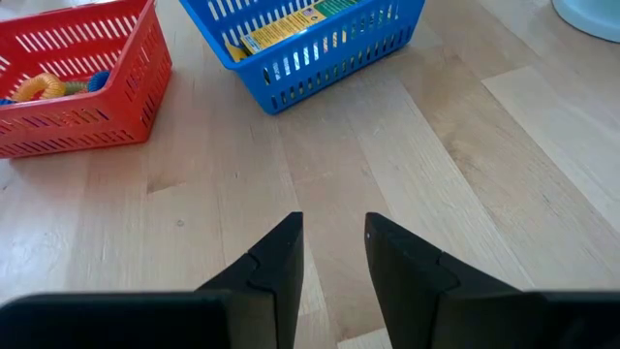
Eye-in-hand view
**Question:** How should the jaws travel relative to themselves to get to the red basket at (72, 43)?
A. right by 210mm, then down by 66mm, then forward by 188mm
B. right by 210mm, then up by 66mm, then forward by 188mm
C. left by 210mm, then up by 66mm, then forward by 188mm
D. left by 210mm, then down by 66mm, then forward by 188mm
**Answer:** C

